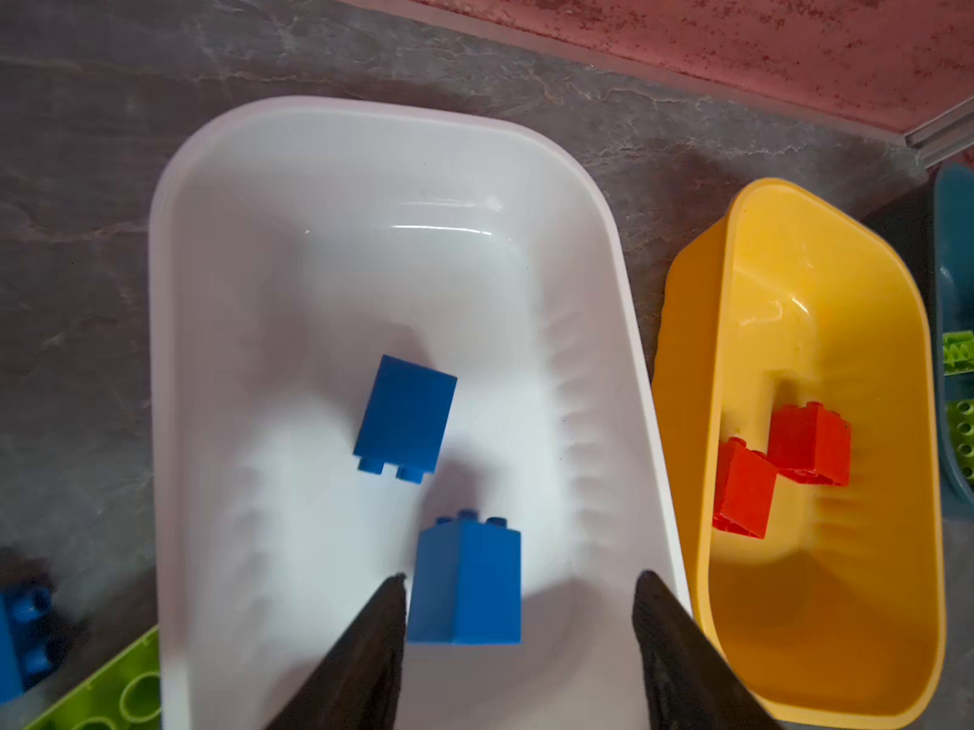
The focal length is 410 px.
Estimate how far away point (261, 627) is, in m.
0.16
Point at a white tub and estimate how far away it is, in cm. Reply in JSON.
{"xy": [295, 190], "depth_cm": 16.8}
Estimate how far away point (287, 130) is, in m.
0.14
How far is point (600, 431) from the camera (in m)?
0.19
